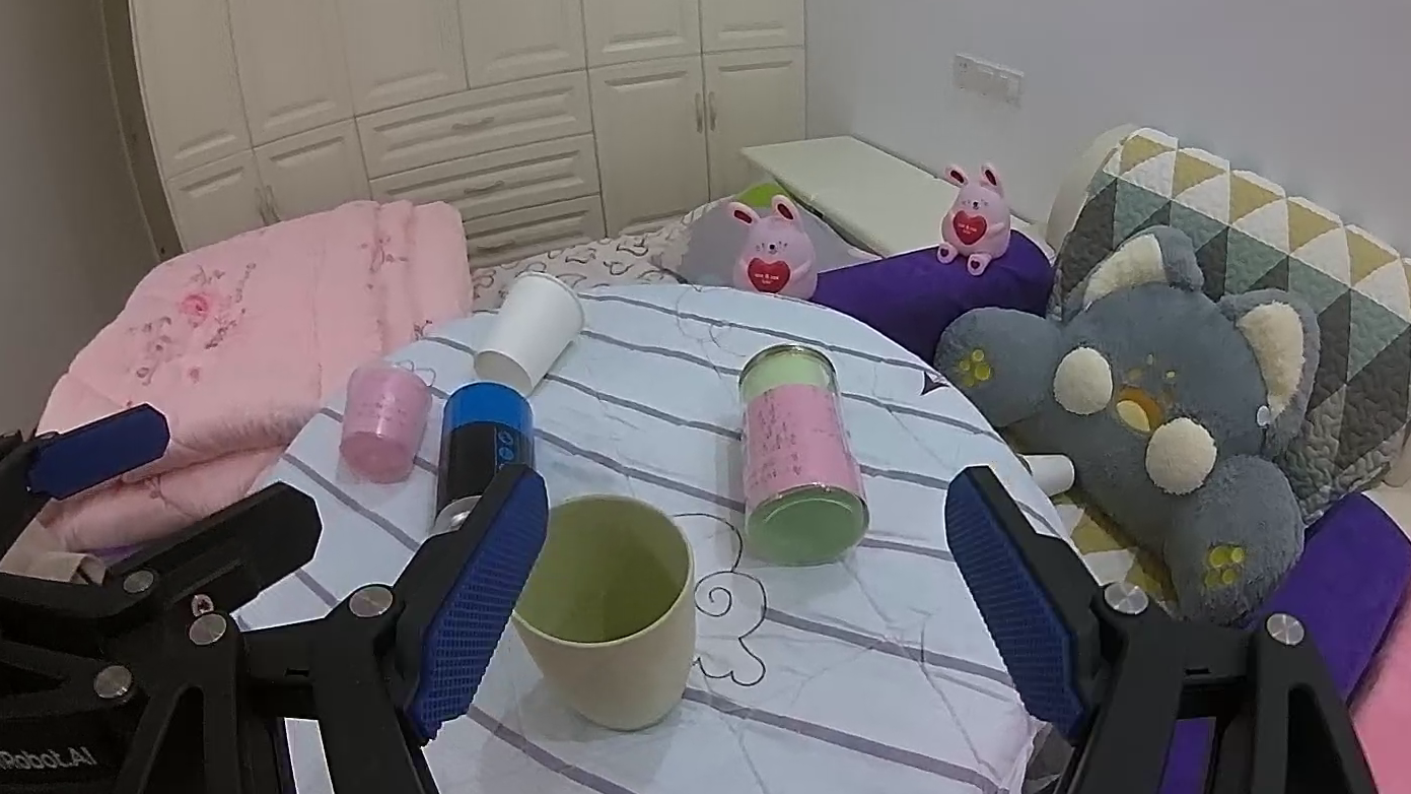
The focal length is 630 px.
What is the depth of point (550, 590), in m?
0.252
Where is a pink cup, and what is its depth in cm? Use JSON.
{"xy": [384, 420], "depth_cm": 37.9}
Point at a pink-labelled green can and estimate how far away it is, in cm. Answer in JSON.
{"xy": [801, 475], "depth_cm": 31.5}
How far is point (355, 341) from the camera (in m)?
0.895
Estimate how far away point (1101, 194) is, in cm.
90.0
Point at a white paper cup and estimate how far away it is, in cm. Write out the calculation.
Pixel: (537, 324)
Edges: (495, 318), (562, 351)
Size in the image = sqrt((562 - 495)^2 + (351 - 318)^2) = 75 px
Actual size ≈ 6.0 cm
Depth = focal length * actual size / size in the image = 630 * 6.0 / 75 = 50.4 cm
